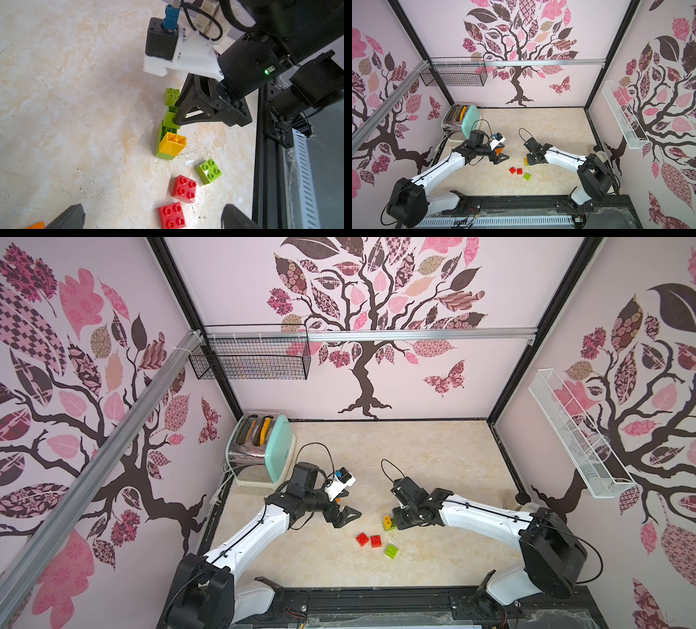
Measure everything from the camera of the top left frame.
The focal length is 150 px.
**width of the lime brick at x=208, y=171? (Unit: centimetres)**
3.7

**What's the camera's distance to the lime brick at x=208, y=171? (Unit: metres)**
0.264

